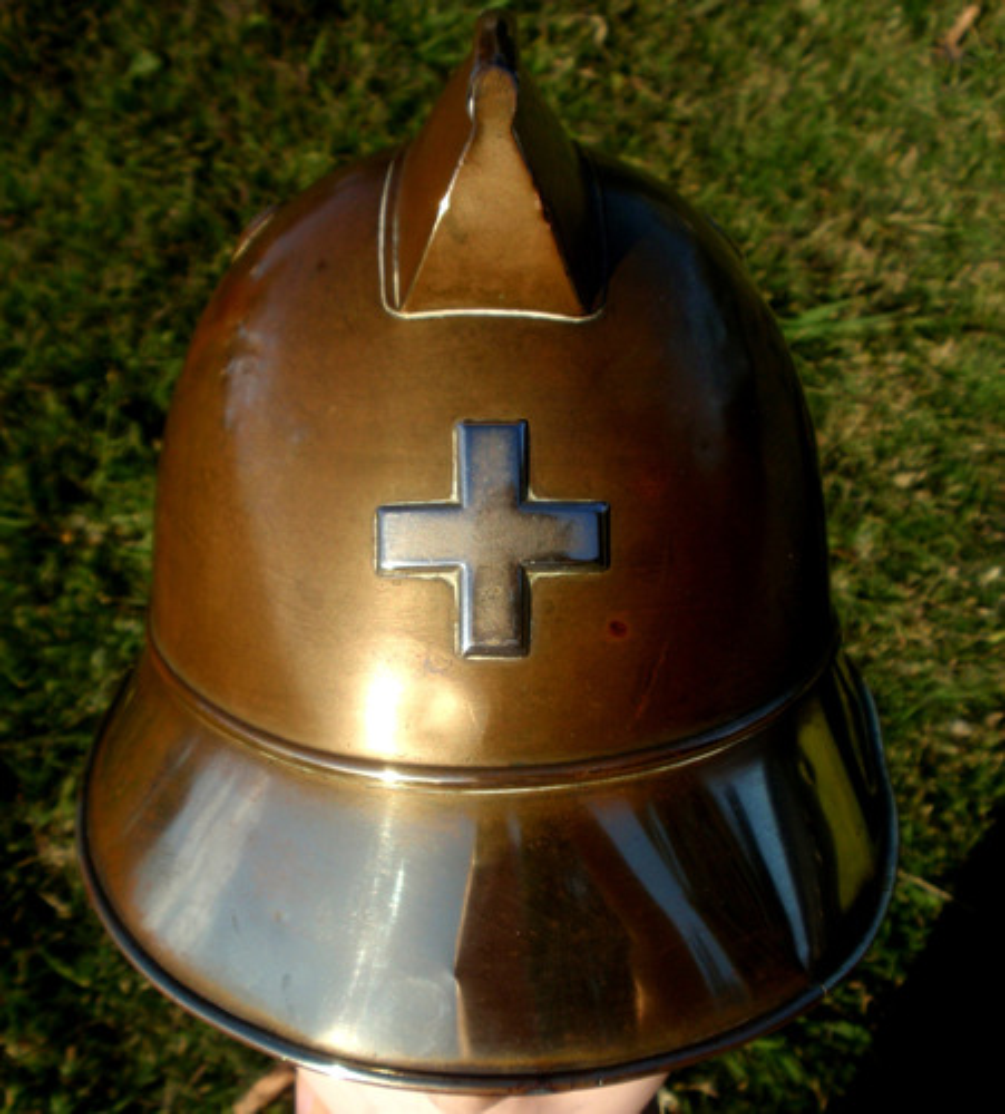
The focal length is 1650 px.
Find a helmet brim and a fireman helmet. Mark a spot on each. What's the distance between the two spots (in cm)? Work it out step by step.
Helmet brim: pixel (489, 890), depth ≈ 43.8 cm
Fireman helmet: pixel (491, 638), depth ≈ 43.1 cm
Offset across the image ≈ 6.7 cm
Depth offset = 43.8 - 43.1 = 0.7 cm
Straight-line distance = √(offset across the image² + depth offset²) = √(6.7² + 0.7²) = 6.7 cm
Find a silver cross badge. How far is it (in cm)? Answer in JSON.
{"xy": [491, 538], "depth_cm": 43.1}
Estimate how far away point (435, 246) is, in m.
0.43
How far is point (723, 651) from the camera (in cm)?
45.1
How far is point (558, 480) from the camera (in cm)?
43.3
